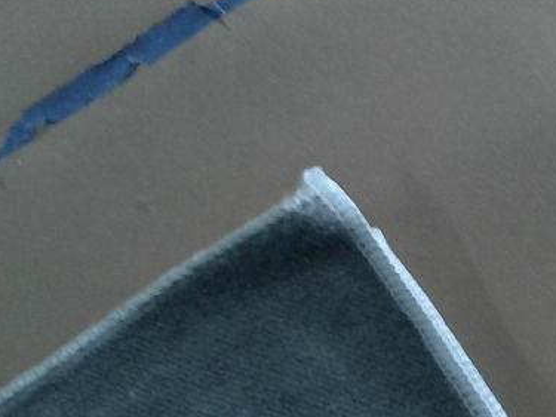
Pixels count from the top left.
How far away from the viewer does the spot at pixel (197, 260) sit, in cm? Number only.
20.6
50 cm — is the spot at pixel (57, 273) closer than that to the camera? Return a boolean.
True
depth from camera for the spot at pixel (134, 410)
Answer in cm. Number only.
21.5
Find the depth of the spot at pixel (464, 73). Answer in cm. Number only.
19.3
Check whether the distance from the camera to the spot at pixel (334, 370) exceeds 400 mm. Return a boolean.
False
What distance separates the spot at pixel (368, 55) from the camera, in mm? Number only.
200
